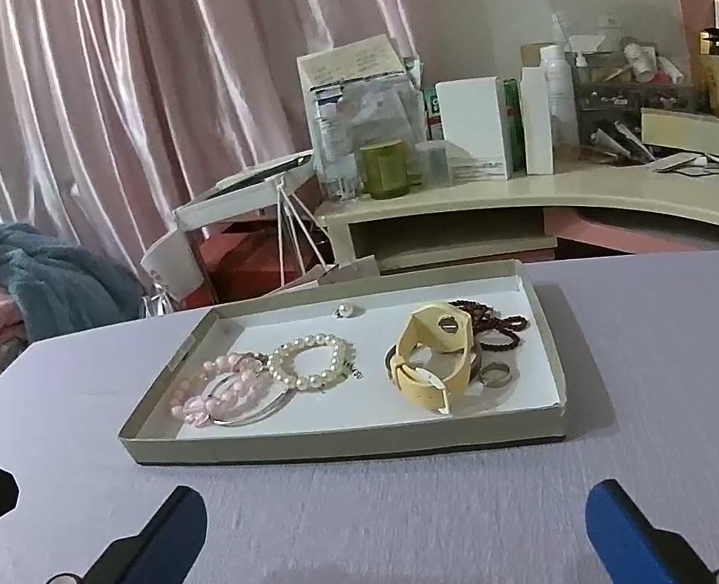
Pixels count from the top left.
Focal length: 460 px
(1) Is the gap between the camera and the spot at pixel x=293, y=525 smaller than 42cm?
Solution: Yes
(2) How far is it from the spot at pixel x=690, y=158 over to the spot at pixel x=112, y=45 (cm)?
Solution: 133.7cm
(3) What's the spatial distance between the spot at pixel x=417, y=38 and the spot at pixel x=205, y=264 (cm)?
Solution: 65.9cm
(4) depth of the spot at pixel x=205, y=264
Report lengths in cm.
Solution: 82.7cm
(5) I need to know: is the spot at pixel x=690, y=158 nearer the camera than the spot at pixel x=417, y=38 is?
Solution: Yes
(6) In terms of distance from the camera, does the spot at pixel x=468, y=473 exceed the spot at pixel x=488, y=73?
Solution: No
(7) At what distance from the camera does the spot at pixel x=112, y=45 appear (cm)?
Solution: 93.1cm
